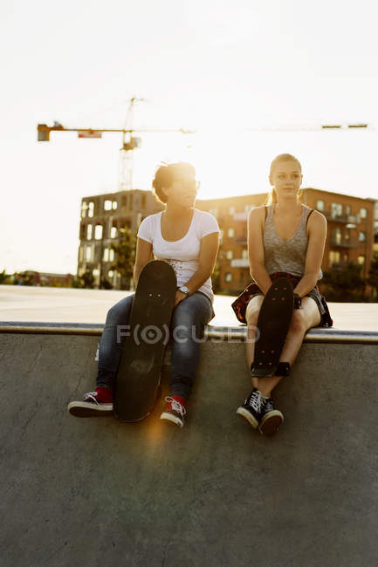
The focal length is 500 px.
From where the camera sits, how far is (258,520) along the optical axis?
2381 millimetres

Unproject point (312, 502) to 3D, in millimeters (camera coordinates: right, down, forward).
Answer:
(594, 1048, 2416)

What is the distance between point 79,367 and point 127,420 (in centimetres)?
49

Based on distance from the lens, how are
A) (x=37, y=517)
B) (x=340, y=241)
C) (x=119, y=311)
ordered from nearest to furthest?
(x=37, y=517) < (x=119, y=311) < (x=340, y=241)

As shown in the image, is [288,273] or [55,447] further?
[288,273]

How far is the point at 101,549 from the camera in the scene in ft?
7.74

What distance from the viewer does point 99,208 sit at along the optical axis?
76.3m

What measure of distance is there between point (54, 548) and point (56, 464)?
1.30ft

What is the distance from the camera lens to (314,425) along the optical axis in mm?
2641

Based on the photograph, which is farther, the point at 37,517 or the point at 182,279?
the point at 182,279

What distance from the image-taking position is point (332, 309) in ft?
25.1

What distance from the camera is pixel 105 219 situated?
247 feet

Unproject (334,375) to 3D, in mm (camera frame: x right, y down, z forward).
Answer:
(796, 503, 2752)

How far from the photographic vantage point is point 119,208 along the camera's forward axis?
72000mm

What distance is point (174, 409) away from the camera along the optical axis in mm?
2570

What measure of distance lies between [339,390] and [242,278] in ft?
164

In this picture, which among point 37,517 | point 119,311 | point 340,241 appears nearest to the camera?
point 37,517

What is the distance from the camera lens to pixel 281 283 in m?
2.75

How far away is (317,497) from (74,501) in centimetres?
119

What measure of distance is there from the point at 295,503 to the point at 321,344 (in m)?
0.85

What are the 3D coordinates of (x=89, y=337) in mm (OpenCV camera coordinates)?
(-589, 318, 2986)

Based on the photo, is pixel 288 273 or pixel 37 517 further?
pixel 288 273

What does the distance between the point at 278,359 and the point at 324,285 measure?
43.6 metres
